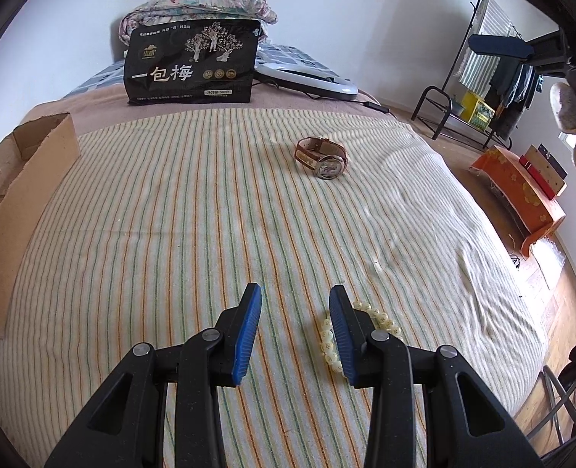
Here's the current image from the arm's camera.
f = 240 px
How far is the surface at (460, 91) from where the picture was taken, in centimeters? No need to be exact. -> 144cm
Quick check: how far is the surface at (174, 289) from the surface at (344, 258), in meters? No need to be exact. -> 0.13m
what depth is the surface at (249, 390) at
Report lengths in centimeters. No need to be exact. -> 11cm
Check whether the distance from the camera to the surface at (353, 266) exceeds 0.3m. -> no
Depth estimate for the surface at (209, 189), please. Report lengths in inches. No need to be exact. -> 8in
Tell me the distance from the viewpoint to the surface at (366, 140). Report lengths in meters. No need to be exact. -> 0.33m
